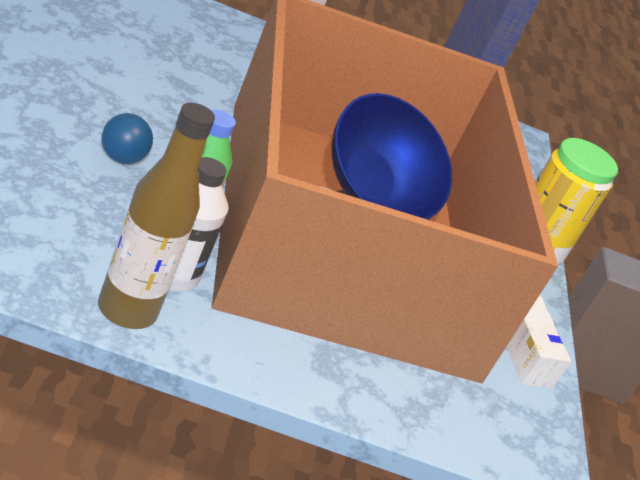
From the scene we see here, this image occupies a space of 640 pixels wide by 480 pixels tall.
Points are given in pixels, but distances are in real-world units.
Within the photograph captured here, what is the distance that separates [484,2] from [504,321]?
1.738 meters

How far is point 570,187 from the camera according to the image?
4.414 ft

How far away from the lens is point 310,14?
1.355m

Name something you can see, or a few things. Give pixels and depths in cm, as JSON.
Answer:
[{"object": "jar", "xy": [573, 190], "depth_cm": 134.6}, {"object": "ball", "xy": [127, 138], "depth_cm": 122.0}]

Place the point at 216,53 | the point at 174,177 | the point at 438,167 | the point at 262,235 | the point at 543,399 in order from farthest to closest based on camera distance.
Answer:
the point at 216,53 > the point at 438,167 > the point at 543,399 > the point at 262,235 > the point at 174,177

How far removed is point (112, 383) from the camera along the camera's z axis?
213.8 centimetres

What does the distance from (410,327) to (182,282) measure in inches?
9.23

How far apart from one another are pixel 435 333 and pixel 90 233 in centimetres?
36.6

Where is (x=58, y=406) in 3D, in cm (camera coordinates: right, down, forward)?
(-47.7, 30.3, 204.7)

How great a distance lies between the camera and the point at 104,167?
48.83 inches

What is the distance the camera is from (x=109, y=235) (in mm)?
1154

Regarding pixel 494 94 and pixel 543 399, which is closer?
pixel 543 399

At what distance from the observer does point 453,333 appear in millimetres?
1146

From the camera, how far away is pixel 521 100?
12.423 feet

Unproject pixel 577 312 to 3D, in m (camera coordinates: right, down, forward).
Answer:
(0.590, 0.166, 2.573)

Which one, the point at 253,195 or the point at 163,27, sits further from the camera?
the point at 163,27

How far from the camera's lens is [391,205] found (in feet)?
4.223

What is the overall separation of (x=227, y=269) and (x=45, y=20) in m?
0.527
